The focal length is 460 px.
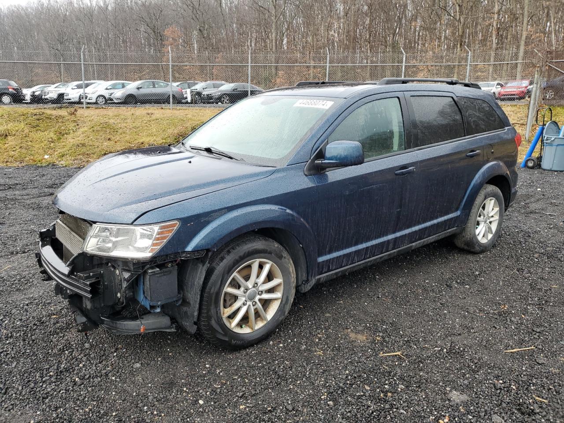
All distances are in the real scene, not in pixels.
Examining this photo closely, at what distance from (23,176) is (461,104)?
848 centimetres

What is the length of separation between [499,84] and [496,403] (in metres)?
21.8

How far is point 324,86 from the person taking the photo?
433cm

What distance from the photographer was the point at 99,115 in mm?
15734

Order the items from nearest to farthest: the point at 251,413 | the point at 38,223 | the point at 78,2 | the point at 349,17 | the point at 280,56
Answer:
the point at 251,413, the point at 38,223, the point at 280,56, the point at 349,17, the point at 78,2

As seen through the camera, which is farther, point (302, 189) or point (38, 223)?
point (38, 223)

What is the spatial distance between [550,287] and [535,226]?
2.00 metres

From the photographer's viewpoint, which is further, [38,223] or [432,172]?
[38,223]

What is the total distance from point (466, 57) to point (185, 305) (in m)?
20.6

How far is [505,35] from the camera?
39.0 m

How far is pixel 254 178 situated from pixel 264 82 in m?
18.2

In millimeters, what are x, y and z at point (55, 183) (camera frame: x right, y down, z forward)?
(-4234, -515, 8578)

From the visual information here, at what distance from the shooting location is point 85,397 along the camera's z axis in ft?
8.79

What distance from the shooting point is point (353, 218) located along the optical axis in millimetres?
3633

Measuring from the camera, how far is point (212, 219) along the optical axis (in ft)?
9.45

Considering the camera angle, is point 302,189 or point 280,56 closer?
point 302,189

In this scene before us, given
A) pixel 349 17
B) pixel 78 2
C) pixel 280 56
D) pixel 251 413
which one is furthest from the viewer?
pixel 78 2

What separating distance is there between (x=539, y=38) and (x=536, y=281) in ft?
126

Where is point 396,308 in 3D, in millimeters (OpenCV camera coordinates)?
(948, 801, 3799)

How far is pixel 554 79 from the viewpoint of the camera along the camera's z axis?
54.8ft

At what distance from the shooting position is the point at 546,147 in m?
9.84

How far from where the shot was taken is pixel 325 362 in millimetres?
3037

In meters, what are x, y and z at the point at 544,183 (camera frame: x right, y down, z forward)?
(4.96, -0.54, 8.67)
